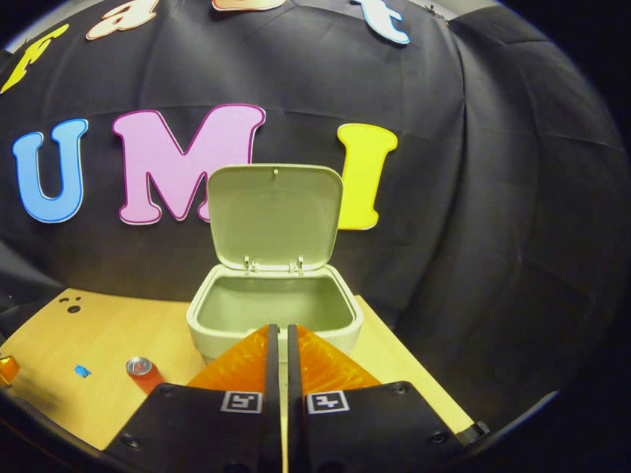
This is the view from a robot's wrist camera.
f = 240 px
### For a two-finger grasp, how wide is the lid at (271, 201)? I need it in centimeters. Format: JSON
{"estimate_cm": 19.1}

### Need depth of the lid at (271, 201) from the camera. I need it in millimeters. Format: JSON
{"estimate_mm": 333}

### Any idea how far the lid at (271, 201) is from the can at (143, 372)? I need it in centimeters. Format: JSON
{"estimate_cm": 39.1}

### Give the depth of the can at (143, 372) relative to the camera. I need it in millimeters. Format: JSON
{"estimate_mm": 278}

